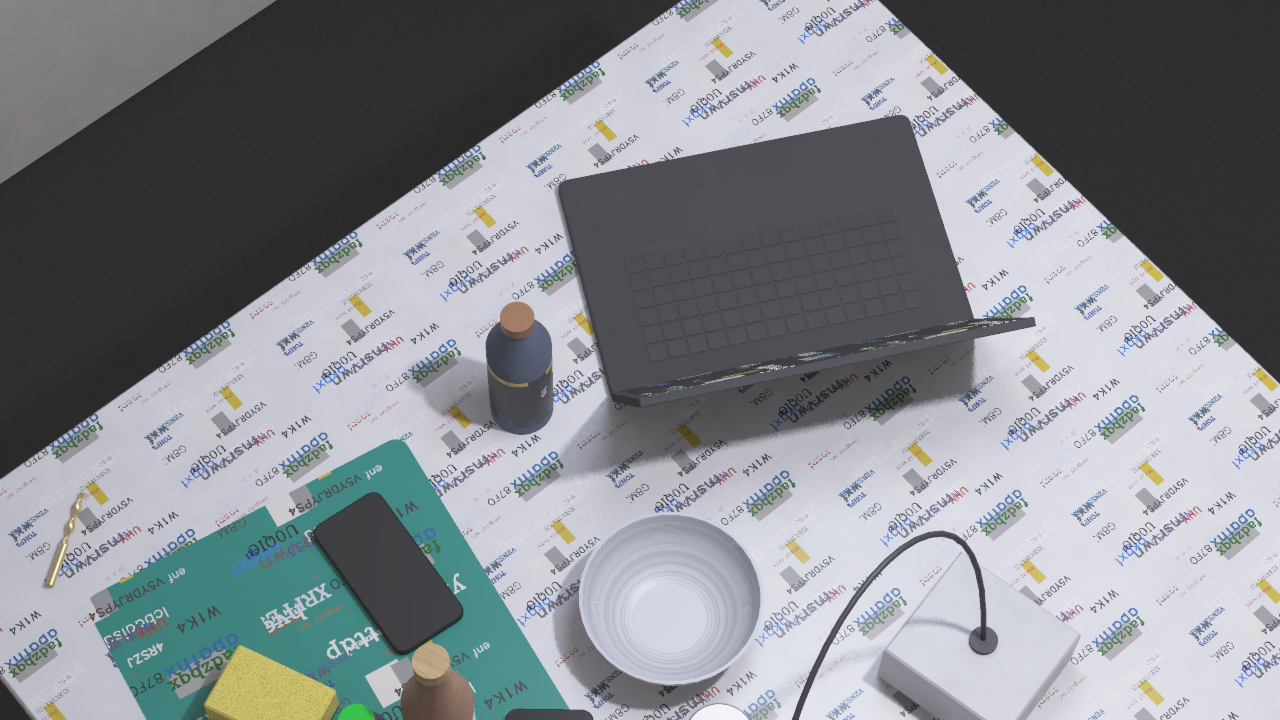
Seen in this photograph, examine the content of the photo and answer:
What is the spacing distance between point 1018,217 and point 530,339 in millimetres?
532

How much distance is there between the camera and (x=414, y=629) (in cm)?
246.7

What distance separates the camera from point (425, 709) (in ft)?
7.437

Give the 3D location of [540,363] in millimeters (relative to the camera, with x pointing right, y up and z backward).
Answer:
(-88, -3, -2453)

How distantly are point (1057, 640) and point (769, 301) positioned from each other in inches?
17.08

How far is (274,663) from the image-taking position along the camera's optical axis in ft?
7.928

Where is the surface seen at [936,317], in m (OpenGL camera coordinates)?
(0.278, 0.040, -2.611)

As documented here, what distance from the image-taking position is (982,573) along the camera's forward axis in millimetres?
2438

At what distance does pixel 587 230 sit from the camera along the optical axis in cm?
264.7

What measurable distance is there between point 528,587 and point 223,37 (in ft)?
4.962

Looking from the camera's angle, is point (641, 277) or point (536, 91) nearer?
point (641, 277)

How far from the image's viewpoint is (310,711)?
2397 mm

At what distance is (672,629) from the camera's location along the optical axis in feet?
8.122

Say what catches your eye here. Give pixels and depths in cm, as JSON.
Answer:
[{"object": "sponge", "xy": [267, 692], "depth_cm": 240.4}, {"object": "laptop", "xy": [767, 262], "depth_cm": 263.4}]

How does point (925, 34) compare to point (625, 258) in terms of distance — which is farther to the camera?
point (925, 34)

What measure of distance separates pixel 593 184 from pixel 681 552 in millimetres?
392

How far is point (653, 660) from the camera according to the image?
2460mm

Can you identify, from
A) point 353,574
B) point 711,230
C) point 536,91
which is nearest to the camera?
point 353,574
